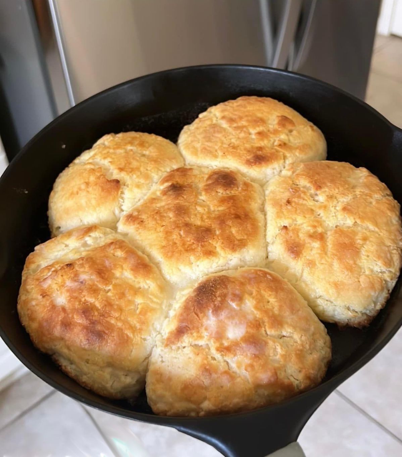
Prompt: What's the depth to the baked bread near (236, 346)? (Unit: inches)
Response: 14.5in.

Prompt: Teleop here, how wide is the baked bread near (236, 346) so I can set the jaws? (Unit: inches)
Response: 3.7in.

